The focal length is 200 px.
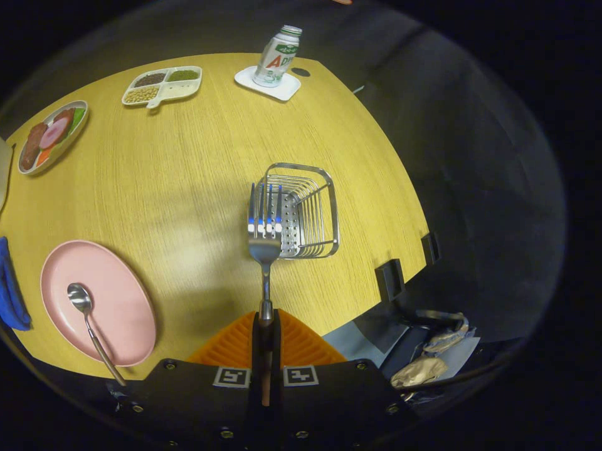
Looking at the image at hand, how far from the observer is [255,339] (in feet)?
0.31

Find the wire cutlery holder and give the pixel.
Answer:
(309, 213)

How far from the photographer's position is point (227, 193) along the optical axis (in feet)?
0.87

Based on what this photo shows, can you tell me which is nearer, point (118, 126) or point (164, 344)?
point (164, 344)

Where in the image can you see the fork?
(264, 235)

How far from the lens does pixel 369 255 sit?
1.141 ft

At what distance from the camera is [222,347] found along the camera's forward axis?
0.08 m

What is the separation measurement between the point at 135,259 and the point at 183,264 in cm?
6.9

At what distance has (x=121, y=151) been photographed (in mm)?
198

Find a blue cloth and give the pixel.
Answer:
[4,285]

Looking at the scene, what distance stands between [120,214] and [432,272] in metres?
1.25

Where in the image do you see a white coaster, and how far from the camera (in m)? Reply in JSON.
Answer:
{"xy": [283, 89], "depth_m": 0.357}

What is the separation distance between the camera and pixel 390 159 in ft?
1.50

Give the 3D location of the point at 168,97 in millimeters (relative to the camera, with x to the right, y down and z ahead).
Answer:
(-228, -279, 233)

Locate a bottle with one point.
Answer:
[276, 56]

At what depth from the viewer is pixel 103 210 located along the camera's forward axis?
0.18m

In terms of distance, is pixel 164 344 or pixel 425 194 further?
pixel 425 194

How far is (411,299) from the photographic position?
3.790 ft

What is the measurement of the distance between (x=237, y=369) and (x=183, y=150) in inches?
12.31

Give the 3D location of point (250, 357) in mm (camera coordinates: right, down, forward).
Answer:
(-22, 75, 77)

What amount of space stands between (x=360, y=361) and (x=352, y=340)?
1417mm

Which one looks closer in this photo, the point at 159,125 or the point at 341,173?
the point at 159,125

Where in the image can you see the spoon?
[86, 319]
